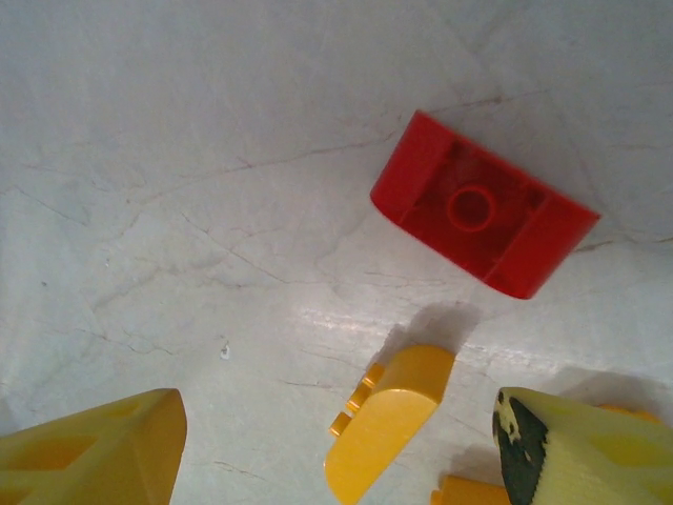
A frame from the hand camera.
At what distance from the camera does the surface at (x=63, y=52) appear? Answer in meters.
0.199

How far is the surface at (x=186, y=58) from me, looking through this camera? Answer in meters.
0.171

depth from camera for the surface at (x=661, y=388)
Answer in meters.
0.129

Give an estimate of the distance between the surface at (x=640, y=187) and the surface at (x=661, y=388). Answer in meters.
0.064

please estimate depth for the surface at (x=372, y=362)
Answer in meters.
0.170

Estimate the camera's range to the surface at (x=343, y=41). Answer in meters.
0.143

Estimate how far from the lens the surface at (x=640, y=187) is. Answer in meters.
0.118

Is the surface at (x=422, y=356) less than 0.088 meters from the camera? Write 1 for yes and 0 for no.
0

